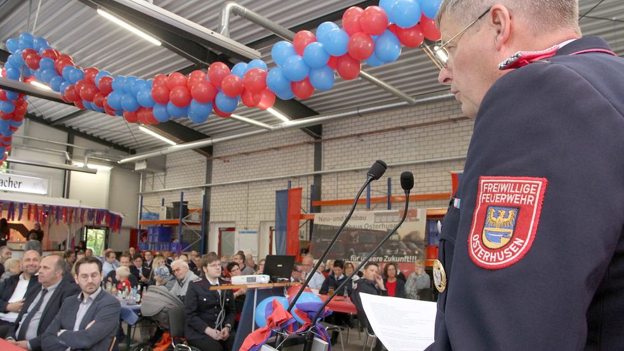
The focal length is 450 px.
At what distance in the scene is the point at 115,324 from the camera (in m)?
3.76

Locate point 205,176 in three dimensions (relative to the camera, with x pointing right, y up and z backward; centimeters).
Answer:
(-408, -5, -1719)

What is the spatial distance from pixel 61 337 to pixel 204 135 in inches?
503

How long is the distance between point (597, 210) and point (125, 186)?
68.2 ft

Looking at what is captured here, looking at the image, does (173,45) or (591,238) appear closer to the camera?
(591,238)

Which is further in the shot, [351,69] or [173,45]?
[173,45]

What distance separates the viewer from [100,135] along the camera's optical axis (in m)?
18.2

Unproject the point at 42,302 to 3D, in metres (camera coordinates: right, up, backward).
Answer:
(-2.49, -1.17, -4.14)

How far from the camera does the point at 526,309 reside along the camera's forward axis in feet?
1.43

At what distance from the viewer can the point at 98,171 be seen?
18.9 m

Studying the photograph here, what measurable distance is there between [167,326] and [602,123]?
211 inches

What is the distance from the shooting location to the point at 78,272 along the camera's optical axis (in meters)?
3.82

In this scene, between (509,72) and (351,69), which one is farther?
(351,69)

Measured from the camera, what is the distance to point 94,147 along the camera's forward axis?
18.3m

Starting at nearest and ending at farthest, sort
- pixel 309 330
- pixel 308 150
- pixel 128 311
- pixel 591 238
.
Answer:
pixel 591 238, pixel 309 330, pixel 128 311, pixel 308 150

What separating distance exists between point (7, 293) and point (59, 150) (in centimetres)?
1383

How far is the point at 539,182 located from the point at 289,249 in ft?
39.8

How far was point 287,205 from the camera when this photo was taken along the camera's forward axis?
12.8 metres

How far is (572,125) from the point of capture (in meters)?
0.47

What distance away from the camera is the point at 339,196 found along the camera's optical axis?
13.1 m

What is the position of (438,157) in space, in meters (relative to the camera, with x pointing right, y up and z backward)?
(3.23, 0.47, -11.48)

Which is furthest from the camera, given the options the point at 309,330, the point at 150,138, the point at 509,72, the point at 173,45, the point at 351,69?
the point at 150,138

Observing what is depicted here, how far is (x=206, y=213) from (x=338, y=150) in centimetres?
608
